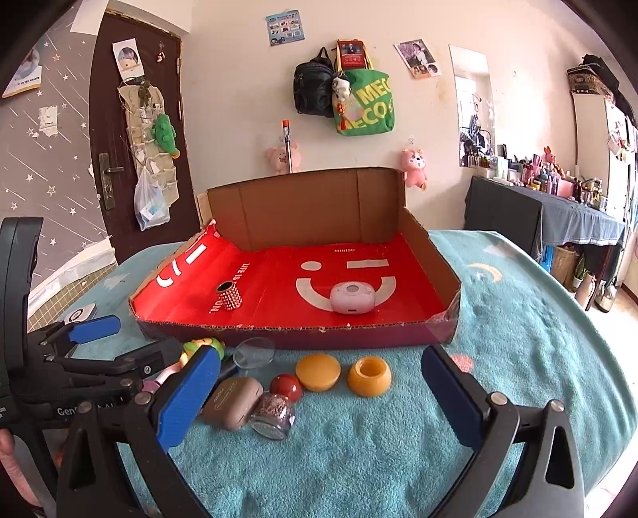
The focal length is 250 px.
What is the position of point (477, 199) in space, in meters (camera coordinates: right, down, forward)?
(0.981, -0.482, 1.237)

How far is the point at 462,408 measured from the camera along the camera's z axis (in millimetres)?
66

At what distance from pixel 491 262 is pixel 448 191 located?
124.4 cm

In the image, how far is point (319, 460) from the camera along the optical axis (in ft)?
0.45

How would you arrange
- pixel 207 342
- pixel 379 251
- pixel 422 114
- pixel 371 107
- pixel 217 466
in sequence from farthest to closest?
pixel 422 114 > pixel 371 107 > pixel 379 251 > pixel 207 342 > pixel 217 466

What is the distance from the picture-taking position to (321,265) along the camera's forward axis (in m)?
0.39

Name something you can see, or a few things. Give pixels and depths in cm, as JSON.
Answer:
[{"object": "orange cup", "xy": [369, 375], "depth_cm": 18.7}, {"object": "teal cover", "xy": [518, 319], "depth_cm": 22.1}, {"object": "red ball", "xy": [286, 387], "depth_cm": 17.5}, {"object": "glitter jar", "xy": [273, 413], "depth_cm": 15.1}, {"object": "orange dome", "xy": [318, 373], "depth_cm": 19.0}]

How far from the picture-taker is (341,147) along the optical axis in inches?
50.01

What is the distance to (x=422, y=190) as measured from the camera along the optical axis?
4.361 feet

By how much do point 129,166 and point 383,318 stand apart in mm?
1268

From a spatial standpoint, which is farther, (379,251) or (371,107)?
(371,107)

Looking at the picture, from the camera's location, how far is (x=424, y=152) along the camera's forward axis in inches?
48.86

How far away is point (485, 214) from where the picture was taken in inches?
46.63

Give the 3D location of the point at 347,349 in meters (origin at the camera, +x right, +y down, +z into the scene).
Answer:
(0.027, 0.071, 0.230)

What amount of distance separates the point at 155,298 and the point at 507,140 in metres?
1.97

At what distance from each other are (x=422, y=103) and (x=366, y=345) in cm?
150.4

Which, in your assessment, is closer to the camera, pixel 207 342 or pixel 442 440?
pixel 442 440

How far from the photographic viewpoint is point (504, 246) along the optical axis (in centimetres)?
39.3
